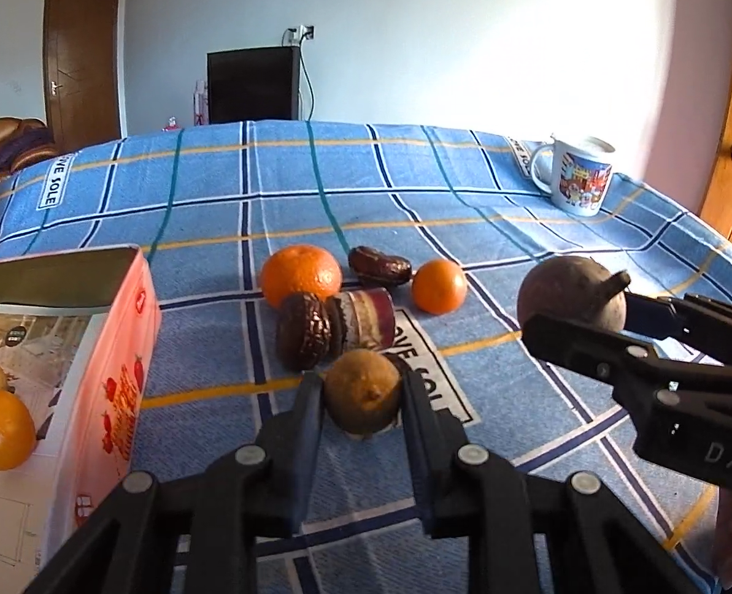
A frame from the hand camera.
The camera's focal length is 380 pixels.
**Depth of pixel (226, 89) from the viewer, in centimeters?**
about 166.3 cm

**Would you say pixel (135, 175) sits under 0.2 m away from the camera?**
no

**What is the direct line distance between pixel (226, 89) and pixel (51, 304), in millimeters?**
about 1912 mm

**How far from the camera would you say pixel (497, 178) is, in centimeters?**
about 45.4 cm

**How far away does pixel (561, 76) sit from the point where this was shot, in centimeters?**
about 91.4 cm

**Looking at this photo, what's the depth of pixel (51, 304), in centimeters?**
about 18.7 cm

